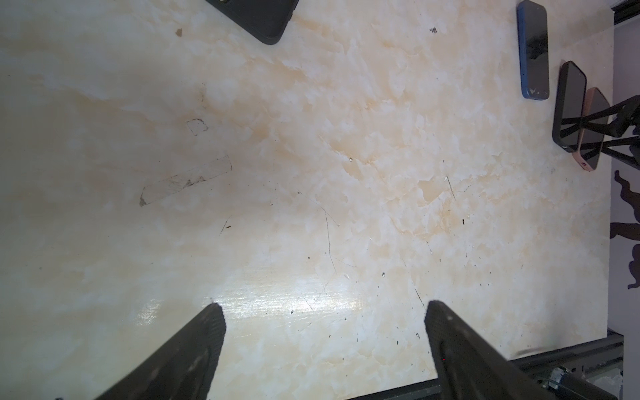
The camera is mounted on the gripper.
Prompt: What's the remaining forward stroke to the black phone case near (263,17) in m?
Response: 0.183

Prompt: how far is the black phone case near (263,17) off the gripper centerline, left or right in m?
Response: left 0.051

Prompt: quick one: wrist camera frame, up or down for the fingers to point at the black phone case near (263,17)
Response: up

